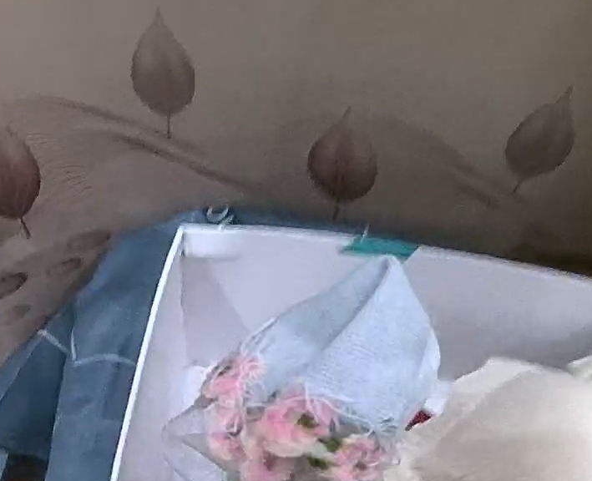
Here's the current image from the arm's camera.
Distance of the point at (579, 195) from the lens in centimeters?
40.5

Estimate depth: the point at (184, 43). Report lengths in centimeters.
35.1

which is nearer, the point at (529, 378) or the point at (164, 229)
point at (529, 378)

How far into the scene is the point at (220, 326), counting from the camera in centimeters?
31.1

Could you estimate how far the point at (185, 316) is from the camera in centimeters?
30.4

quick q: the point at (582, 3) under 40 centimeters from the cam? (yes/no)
yes

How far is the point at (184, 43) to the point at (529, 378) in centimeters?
31.4

